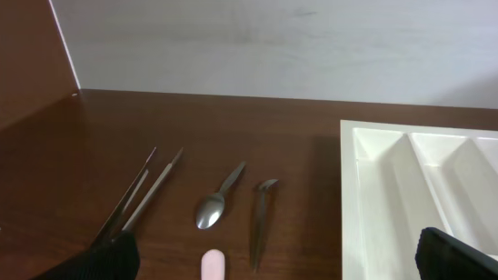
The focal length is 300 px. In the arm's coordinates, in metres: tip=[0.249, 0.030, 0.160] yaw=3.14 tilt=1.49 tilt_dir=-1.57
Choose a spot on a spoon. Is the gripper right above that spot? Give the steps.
Spoon: pixel (211, 207)
Where the gripper would land: below the image
Gap right in the image ≈ -0.077 m
Gap up in the image ≈ 0.186 m
Image right, in the arm's axes = (cos(yaw), sin(yaw)) = (cos(3.14), sin(3.14)) = (-1.000, 0.002)
Image up, in the arm's axes = (-sin(yaw), cos(yaw)) = (-0.002, -1.000)
Move = gap right × image right + gap up × image up = -0.077 × (-1.000, 0.002) + 0.186 × (-0.002, -1.000) = (0.077, -0.186) m
Target = tip + move = (0.249, 0.030) + (0.077, -0.186) = (0.326, -0.156) m
Distance to move = √(0.077² + (-0.186)²) = 0.201 m
Lined up (within 0.02 m)? 0.201 ≥ 0.02, so no
